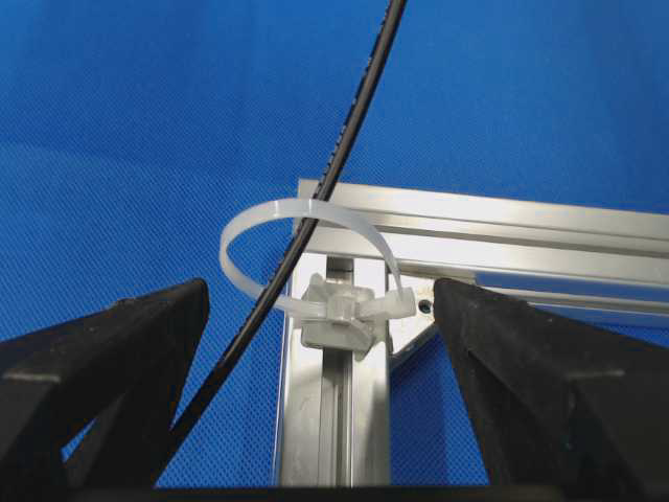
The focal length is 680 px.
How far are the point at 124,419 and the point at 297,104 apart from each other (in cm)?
18.6

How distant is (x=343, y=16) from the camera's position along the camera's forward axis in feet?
1.026

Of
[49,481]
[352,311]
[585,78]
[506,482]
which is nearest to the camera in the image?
[49,481]

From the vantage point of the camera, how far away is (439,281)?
152mm

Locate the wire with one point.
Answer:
[315, 222]

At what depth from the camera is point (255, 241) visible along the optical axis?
0.242m

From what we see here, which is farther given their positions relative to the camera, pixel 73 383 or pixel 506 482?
pixel 506 482

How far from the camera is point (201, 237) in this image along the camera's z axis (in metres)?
0.240

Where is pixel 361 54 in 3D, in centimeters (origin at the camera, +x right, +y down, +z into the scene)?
(1.4, -9.1, 30.0)

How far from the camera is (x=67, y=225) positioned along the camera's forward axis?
0.776 ft

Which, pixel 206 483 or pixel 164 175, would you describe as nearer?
pixel 206 483

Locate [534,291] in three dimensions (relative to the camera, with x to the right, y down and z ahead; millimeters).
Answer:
(67, 10, 221)

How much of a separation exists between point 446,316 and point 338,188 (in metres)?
0.084

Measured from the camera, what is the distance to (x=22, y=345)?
0.103m

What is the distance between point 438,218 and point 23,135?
158 mm

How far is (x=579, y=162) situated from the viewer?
0.281m

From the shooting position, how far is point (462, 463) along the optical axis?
0.680ft

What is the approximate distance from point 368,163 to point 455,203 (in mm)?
56
